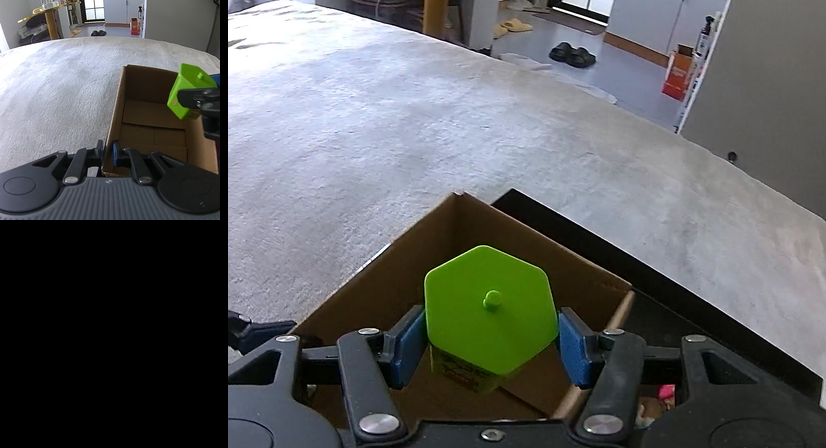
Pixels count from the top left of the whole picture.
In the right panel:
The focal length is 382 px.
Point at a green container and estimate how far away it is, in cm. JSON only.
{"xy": [490, 320], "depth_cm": 12.0}
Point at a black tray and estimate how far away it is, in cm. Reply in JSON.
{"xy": [660, 290], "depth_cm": 32.3}
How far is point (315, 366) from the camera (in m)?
0.08
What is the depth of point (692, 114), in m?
1.31
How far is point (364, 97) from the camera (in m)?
0.56
